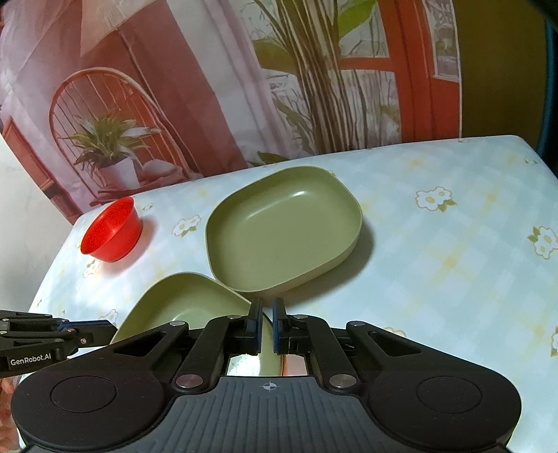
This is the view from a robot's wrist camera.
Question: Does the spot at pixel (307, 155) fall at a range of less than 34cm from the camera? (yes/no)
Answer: No.

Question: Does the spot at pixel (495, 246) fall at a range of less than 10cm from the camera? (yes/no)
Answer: No.

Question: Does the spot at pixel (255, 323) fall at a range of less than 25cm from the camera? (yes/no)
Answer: Yes.

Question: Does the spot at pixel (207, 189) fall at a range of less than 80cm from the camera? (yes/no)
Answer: Yes.

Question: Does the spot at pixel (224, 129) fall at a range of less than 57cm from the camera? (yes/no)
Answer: Yes.

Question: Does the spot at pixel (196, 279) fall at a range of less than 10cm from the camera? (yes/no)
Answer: No.

